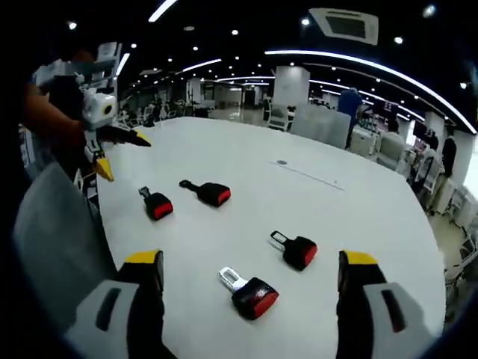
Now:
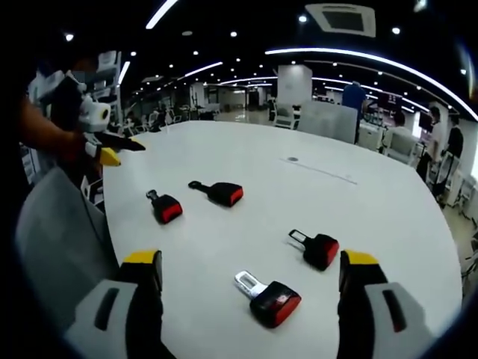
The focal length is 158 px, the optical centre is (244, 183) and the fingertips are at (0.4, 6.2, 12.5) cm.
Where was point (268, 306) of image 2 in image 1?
[247, 299]
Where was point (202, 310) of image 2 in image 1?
[187, 302]
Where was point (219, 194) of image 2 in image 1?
[208, 194]
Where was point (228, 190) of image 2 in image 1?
[217, 190]
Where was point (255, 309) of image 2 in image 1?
[236, 302]
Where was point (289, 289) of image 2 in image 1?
[267, 285]
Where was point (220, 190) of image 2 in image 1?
[209, 190]
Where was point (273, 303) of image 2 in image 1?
[252, 297]
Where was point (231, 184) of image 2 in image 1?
[220, 185]
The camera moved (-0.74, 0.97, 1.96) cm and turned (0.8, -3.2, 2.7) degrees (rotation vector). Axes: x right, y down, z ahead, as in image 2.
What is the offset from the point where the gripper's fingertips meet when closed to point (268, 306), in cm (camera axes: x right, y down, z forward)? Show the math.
In image 1: (247, 299)
Lens distortion: too large to triangulate
Estimated depth: about 13.1 cm
Right of the camera: about 2.5 cm
Down from the camera: about 13.1 cm
From the fingertips = (right, down, depth) - fingertips = (2.5, 13.1, 13.1) - (0.4, 6.2, 12.5) = (2.1, 6.9, 0.6) cm
Between the fingers? no
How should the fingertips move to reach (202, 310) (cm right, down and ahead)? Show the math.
In image 1: (187, 302)
Lens distortion: too large to triangulate
Estimated depth: about 14.5 cm
Right of the camera: about -5.2 cm
Down from the camera: about 15.8 cm
From the fingertips = (right, down, depth) - fingertips = (-5.2, 15.8, 14.5) - (0.4, 6.2, 12.5) = (-5.6, 9.6, 2.0) cm
Between the fingers? no
